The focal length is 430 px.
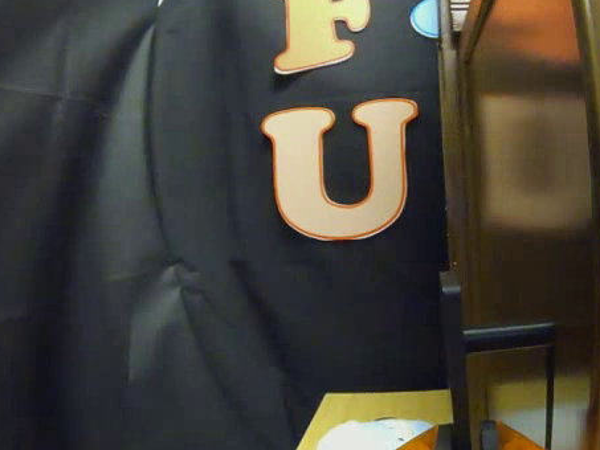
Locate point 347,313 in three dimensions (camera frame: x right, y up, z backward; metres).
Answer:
(0.101, -0.223, -0.930)

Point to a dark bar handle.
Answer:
(505, 336)

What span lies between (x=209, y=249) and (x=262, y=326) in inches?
9.31

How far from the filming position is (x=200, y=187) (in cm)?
97.8

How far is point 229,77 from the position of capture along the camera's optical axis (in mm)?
967

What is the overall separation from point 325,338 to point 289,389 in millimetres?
198

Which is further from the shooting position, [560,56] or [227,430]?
[227,430]

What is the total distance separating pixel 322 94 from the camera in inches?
35.16

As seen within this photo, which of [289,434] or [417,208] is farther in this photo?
[289,434]

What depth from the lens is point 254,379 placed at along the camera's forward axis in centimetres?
97.7

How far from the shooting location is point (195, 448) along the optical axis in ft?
2.74

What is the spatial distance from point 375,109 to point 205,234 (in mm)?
489

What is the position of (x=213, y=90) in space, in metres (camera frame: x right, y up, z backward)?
(-0.232, 0.361, -0.985)

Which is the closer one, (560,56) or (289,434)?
(560,56)

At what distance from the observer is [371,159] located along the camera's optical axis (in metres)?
0.86

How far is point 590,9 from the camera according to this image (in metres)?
0.10

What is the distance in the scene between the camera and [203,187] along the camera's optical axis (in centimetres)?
97.9

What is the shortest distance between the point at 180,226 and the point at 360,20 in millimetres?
654
